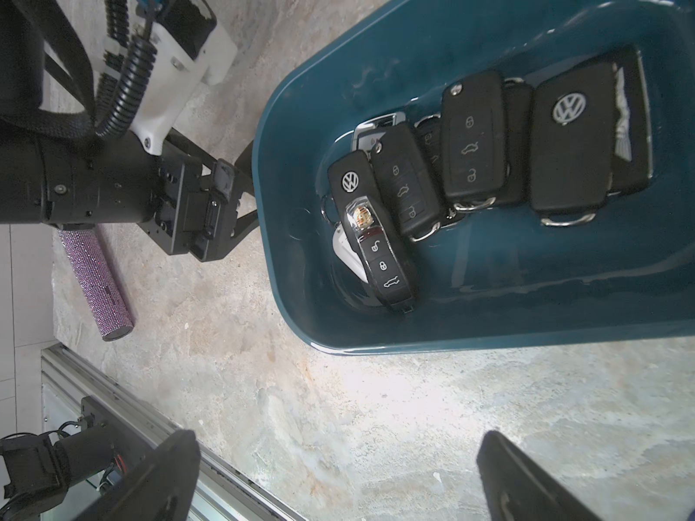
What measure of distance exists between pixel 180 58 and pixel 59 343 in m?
0.73

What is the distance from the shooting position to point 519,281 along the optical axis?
0.19m

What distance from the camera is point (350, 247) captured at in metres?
0.21

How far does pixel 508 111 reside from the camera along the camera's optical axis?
16.8cm

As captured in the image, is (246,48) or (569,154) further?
(246,48)

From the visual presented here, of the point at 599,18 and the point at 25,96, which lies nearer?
the point at 25,96

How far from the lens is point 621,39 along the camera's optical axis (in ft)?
0.53

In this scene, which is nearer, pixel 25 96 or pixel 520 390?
pixel 25 96

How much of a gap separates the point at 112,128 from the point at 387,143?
15.7 cm

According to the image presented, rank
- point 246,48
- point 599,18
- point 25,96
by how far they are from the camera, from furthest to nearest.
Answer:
point 246,48, point 599,18, point 25,96

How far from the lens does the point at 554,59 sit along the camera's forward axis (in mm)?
177

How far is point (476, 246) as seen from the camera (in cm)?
19.8

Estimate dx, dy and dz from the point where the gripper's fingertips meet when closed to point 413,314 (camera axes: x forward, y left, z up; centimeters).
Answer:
(11.8, -5.0, 1.7)

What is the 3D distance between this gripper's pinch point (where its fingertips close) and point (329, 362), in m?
0.17

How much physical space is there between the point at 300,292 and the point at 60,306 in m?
0.62

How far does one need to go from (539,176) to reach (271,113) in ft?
0.54

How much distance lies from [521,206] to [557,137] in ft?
0.14

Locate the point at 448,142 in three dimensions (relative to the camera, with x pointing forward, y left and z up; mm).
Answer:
(180, -60, 65)

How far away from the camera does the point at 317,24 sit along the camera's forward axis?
25.6cm

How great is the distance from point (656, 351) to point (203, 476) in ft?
1.45

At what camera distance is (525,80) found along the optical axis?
0.603 feet

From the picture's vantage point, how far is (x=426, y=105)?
0.21m

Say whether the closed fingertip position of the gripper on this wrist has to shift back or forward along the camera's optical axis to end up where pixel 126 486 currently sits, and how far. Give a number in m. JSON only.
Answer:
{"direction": "back", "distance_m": 0.028}

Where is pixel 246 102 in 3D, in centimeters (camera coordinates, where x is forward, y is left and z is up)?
(29.9, 10.4, 15.0)

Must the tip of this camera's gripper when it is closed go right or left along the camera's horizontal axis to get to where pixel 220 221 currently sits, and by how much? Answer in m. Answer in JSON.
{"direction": "left", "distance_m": 0.093}

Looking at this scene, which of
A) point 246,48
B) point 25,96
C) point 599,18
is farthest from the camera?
point 246,48

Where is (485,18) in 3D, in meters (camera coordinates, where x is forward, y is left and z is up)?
(0.162, -0.073, 0.120)
